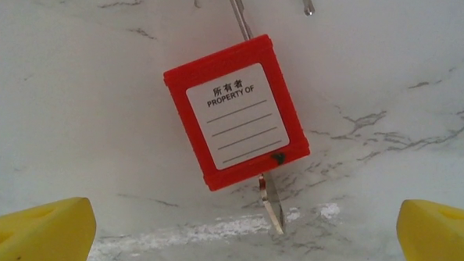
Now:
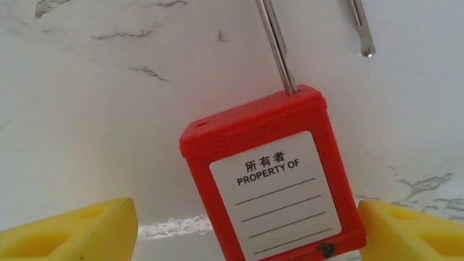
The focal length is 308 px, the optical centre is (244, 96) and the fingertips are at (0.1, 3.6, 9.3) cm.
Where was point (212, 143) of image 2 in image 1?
[187, 74]
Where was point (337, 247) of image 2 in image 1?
[287, 155]
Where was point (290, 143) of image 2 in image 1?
[246, 73]
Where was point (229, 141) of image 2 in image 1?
[200, 72]
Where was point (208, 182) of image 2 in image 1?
[185, 104]
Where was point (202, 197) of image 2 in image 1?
[181, 116]
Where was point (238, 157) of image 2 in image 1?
[207, 84]
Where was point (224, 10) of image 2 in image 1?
out of view
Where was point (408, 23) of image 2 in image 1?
out of view
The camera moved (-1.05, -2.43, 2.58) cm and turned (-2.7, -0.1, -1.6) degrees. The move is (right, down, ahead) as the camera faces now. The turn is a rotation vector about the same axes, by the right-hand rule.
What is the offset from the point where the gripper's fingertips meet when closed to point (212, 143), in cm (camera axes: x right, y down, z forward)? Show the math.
In image 1: (187, 74)
Lens distortion: small
Corrected for the turn = (187, 74) rotated by (2.7, 0.1, 1.6) degrees = (188, 58)
Parallax in y = 58 - 143 = -85 px
Pixels from centre = 58 - 96 = -38 px
Depth = (focal length · move down - pixels from centre · move ahead) / parallax = (308 · (-2.43) - (-38) · 2.58) / (-85) = (-748.44 - (-98.04)) / (-85) = -650.4 / (-85) = 7.7 cm
Right of the camera = (x - centre x) · depth / focal length = (212 - 244) · 7.7 / 308 = -0.8 cm
Down from the camera = (y - centre y) · depth / focal length = (143 - 96) · 7.7 / 308 = 1.2 cm
From the fingertips = (right, down, depth) - fingertips = (-0.8, 1.2, 7.7) - (0.1, 3.6, 9.3) = (-0.9, -2.4, -1.6) cm
Between the fingers? no
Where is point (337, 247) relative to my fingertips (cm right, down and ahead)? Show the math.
In image 1: (287, 155)
Lens distortion: small
Corrected for the turn = (287, 155) rotated by (2.7, 0.1, 1.6) degrees = (286, 141)
Parallax in y = 141 - 247 = -106 px
Pixels from centre = 141 - 96 = 45 px
Depth = (focal length · move down - pixels from centre · move ahead) / parallax = (308 · (-2.43) - 45 · 2.58) / (-106) = (-748.44 - 116.1) / (-106) = -864.54 / (-106) = 8.2 cm
Right of the camera = (x - centre x) · depth / focal length = (337 - 244) · 8.2 / 308 = 2.5 cm
Down from the camera = (y - centre y) · depth / focal length = (247 - 96) · 8.2 / 308 = 4.0 cm
From the fingertips = (right, down, depth) - fingertips = (2.5, 4.0, 8.2) - (0.1, 3.6, 9.3) = (2.4, 0.4, -1.1) cm
Between the fingers? maybe
